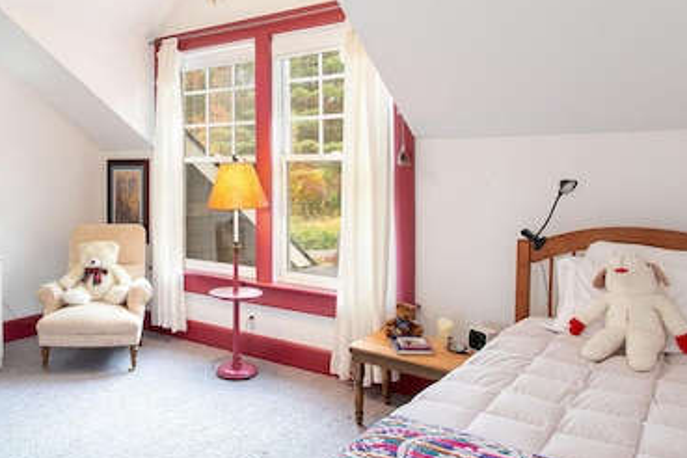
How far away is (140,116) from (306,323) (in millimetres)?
2022

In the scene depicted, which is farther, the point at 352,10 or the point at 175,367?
the point at 175,367

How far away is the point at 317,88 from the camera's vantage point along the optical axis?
11.4 ft

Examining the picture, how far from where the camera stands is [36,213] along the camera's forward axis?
395 cm

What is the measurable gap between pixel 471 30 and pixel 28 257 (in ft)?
11.6

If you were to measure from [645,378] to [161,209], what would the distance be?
311 cm

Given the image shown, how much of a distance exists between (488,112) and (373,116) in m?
0.64

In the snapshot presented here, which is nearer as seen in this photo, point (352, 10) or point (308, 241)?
point (352, 10)

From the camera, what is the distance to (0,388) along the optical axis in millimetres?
3061

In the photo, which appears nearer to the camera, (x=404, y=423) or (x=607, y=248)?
(x=404, y=423)

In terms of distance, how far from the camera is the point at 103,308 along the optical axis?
3467 millimetres

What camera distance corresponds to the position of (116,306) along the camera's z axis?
3598 millimetres

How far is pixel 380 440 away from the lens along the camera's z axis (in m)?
1.50

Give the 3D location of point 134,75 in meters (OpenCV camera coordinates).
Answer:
(-1.62, -1.19, 3.94)

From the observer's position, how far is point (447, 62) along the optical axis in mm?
2563

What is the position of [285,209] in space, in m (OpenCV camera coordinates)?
(-0.41, -0.14, 3.68)

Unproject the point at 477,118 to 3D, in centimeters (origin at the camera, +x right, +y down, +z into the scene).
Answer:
(66, -57, 289)

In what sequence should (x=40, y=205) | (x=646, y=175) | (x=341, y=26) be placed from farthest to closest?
(x=40, y=205)
(x=341, y=26)
(x=646, y=175)

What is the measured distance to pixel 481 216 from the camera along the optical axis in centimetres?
308

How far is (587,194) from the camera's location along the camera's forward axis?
113 inches

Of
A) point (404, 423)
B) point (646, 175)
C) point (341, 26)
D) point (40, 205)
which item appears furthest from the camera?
point (40, 205)

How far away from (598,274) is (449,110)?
996mm

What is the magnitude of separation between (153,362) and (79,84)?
6.61ft
